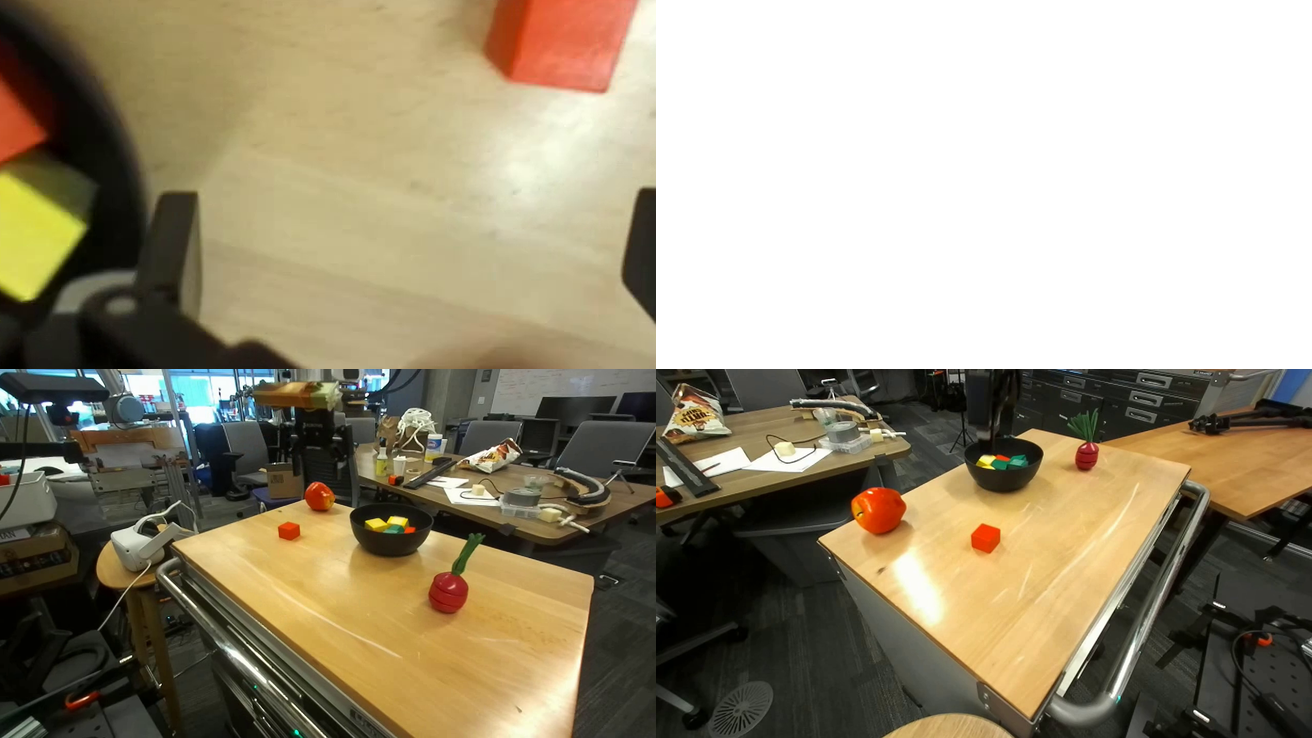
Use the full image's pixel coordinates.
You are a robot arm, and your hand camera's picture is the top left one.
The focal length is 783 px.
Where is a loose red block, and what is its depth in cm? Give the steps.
Location: (559, 33)
Edges: (494, 12), (623, 44)
Span in pixels = sqrt((623 - 494)^2 + (44 - 12)^2) = 133 px
Physical span: about 4.5 cm
Distance from the camera = focal length * physical span / span in pixels = 783 * 4.5 / 133 = 26.5 cm
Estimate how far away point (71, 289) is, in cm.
28.6
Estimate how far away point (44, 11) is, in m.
0.282
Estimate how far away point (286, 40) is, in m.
0.289
